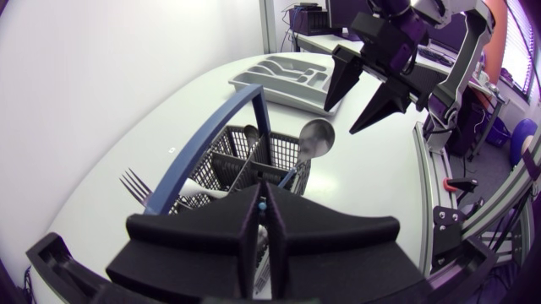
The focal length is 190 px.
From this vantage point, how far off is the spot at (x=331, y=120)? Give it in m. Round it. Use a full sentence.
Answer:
The spot at (x=331, y=120) lies at roughly 0.50 m from the camera.
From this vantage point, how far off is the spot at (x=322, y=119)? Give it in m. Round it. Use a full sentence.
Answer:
The spot at (x=322, y=119) lies at roughly 0.21 m from the camera.
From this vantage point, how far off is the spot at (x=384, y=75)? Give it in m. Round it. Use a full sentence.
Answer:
The spot at (x=384, y=75) lies at roughly 0.20 m from the camera.
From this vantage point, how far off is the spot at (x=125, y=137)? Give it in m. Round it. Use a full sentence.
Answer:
The spot at (x=125, y=137) lies at roughly 0.55 m from the camera.
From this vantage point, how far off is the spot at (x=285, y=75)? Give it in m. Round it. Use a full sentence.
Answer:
The spot at (x=285, y=75) lies at roughly 0.72 m from the camera.
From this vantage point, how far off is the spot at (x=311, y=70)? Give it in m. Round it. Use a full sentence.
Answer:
The spot at (x=311, y=70) lies at roughly 0.65 m from the camera.
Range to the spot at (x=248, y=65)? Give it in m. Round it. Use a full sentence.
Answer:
The camera's distance to the spot at (x=248, y=65) comes out to 0.86 m.
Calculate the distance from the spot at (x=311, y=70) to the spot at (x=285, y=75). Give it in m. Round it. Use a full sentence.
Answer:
Measured point to point, the spot at (x=311, y=70) and the spot at (x=285, y=75) are 0.11 m apart.
